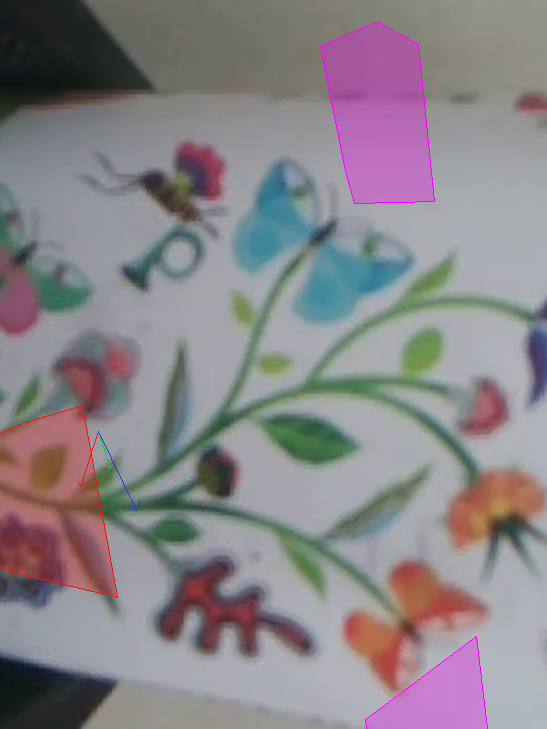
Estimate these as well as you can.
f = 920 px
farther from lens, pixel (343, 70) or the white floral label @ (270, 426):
Pixel (343, 70).
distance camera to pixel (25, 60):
90 mm.
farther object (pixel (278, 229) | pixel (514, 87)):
Pixel (514, 87).
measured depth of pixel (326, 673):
74 mm.
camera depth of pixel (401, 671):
71 mm.
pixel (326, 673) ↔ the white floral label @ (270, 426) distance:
20 mm.
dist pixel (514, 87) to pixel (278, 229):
122 mm.
